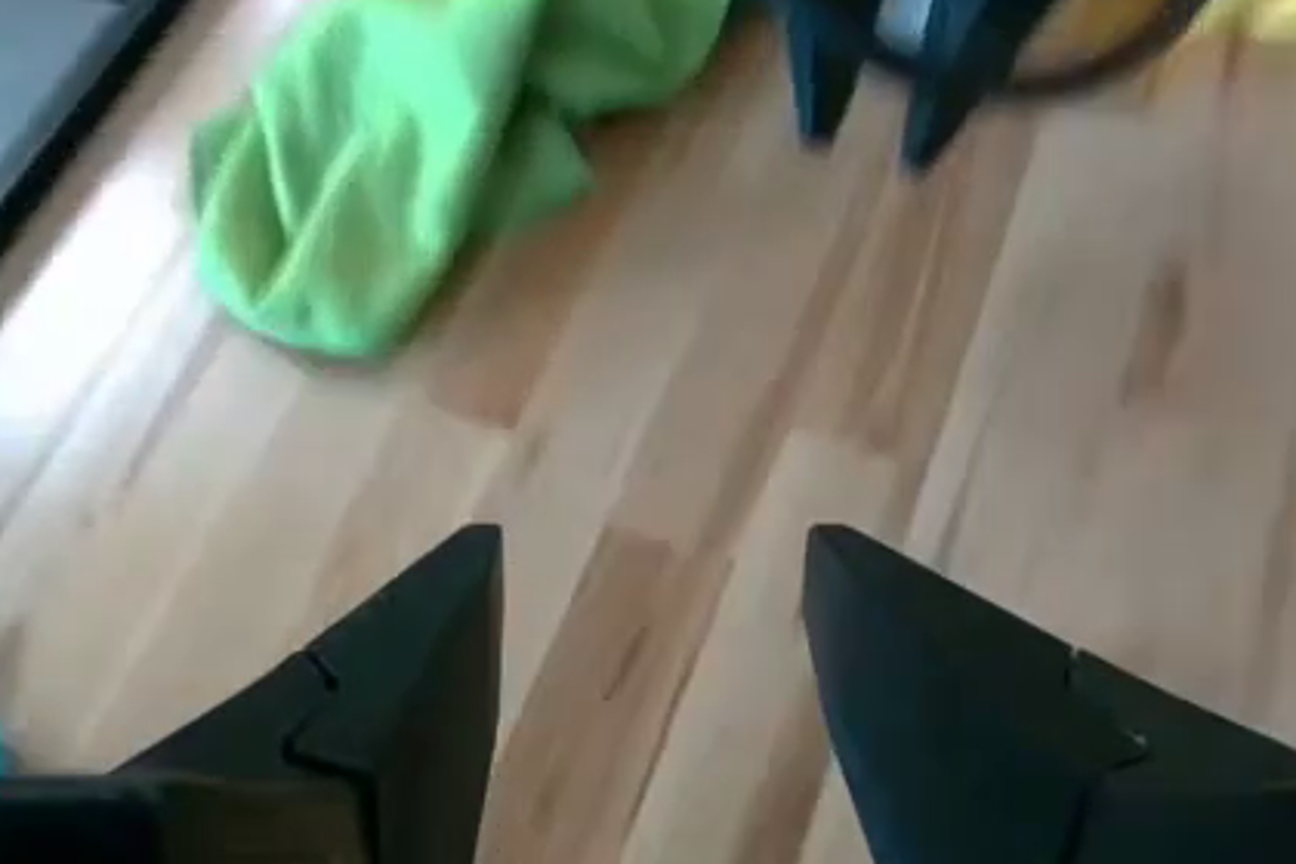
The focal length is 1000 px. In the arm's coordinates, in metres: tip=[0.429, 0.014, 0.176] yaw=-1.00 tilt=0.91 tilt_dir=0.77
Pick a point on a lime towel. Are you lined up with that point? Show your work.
Lime towel: at (532, 23)
Where the gripper would land, going straight down: (797, 824)
Error right in the picture ≈ -0.059 m
Error up in the picture ≈ 0.261 m
Picture right, in the arm's axes = (cos(yaw), sin(yaw)) = (cos(-1.00), sin(-1.00)) = (0.540, -0.841)
Picture up, in the arm's axes = (-sin(yaw), cos(yaw)) = (0.841, 0.540)
Move = error right × picture right + error up × picture up = -0.059 × (0.540, -0.841) + 0.261 × (0.841, 0.540) = (0.188, 0.191) m
New position = tip + move = (0.429, 0.014) + (0.188, 0.191) = (0.617, 0.205) m
Length of the move = √(0.188² + 0.191²) = 0.268 m
Lined up (within 0.02 m)? 0.268 ≥ 0.02, so no
